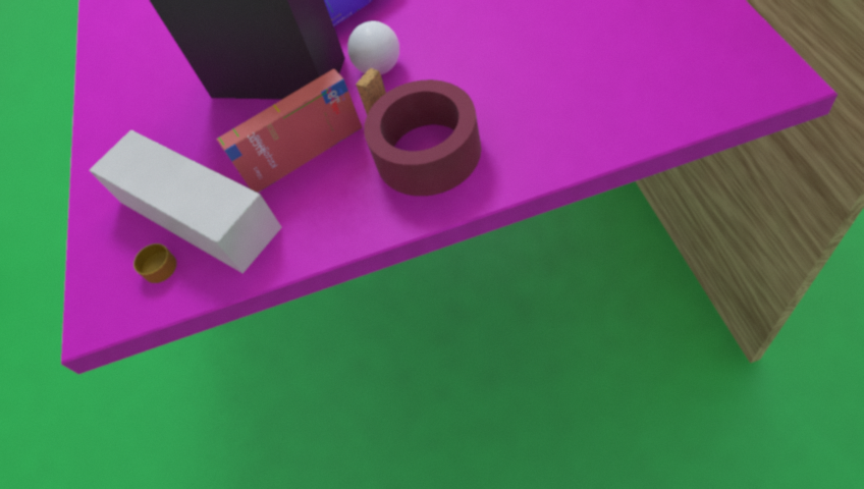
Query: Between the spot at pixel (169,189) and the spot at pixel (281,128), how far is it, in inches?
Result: 4.7 inches
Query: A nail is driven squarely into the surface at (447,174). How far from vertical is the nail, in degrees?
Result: 90 degrees
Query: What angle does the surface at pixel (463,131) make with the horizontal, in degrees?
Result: 1 degree
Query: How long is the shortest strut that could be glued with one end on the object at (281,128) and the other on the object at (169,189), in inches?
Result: 0.7 inches
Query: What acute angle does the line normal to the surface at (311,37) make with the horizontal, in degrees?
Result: 0 degrees
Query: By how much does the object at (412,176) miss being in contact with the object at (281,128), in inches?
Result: 1.2 inches
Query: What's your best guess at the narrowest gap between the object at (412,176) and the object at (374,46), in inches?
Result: 2.5 inches
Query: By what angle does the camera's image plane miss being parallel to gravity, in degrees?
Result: 56 degrees
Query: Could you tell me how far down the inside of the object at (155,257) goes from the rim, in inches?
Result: 0.5 inches
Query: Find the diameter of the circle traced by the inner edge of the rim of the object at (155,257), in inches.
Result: 1.3 inches
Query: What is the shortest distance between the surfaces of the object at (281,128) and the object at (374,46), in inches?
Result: 1.9 inches
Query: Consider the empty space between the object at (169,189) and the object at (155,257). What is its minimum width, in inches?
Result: 0.7 inches
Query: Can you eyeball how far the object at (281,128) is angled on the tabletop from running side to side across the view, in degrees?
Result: 35 degrees
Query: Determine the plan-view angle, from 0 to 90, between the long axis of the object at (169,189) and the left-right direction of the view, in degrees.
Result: 33 degrees
